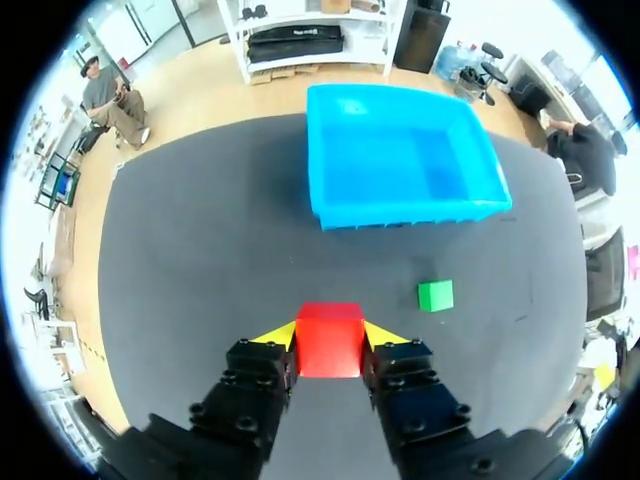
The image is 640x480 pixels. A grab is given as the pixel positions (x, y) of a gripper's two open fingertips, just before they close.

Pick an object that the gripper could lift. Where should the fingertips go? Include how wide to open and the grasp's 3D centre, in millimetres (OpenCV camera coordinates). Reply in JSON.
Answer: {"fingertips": [[422, 265], [438, 324]], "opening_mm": 73, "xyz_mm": [115, 58, 214]}

